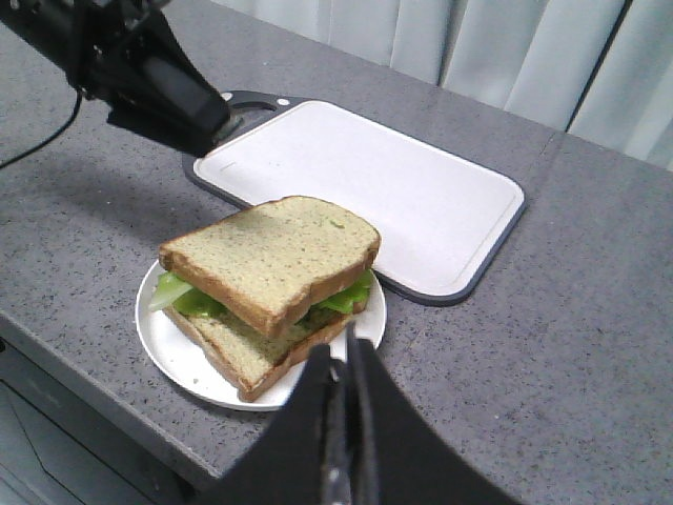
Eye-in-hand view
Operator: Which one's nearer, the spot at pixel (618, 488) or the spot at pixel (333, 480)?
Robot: spot at pixel (333, 480)
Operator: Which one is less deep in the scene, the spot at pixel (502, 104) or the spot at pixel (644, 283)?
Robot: spot at pixel (644, 283)
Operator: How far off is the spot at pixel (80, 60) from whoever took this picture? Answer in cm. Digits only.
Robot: 32.1
